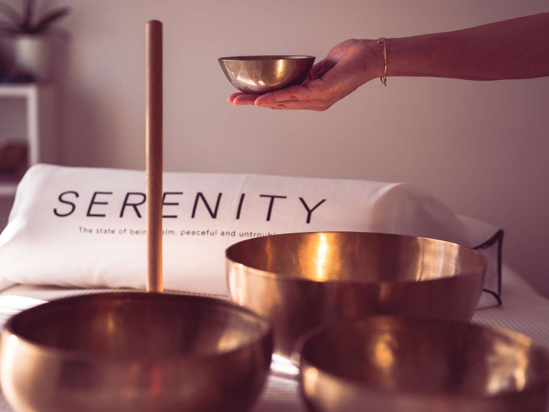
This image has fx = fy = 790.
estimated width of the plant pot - 12.6 cm
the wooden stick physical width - 1.4 cm
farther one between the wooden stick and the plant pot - The plant pot
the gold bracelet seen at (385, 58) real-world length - 6.8 cm
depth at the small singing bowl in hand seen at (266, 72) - 96.9 cm
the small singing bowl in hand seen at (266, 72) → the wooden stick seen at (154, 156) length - 30.5 cm
